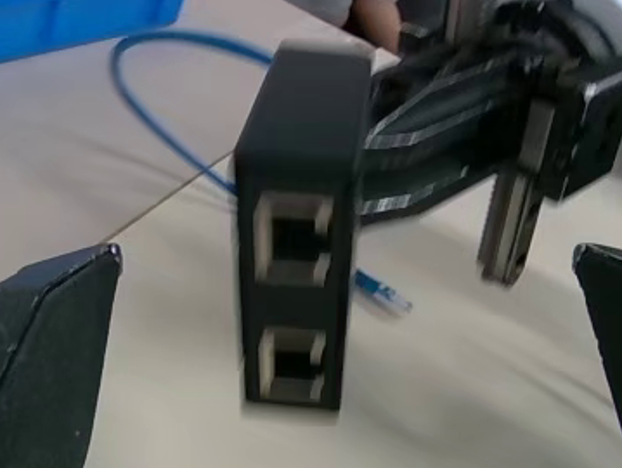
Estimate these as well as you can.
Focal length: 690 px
### Please tell me whether point <499, 387> or point <110, 259> is farther from the camera.
That would be point <499, 387>.

### How far does point <283, 271> lie from the point of view of this shot? Roughly is fine.
Looks like 11 cm.

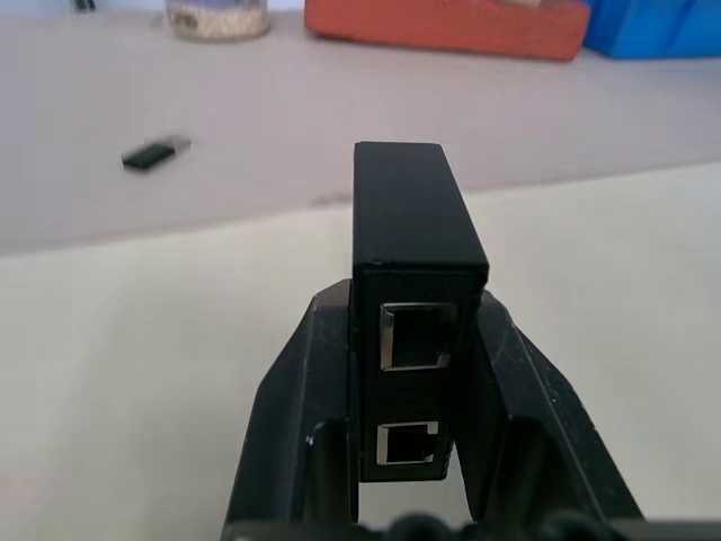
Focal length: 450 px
### Please tell me whether point <183, 158> or the small matte black plastic box @ <412, 254> is farther from the camera.
That would be point <183, 158>.

### How far does point <549, 46> lie from the point of view of this shot? Roughly is fine.
Looks like 37 cm.

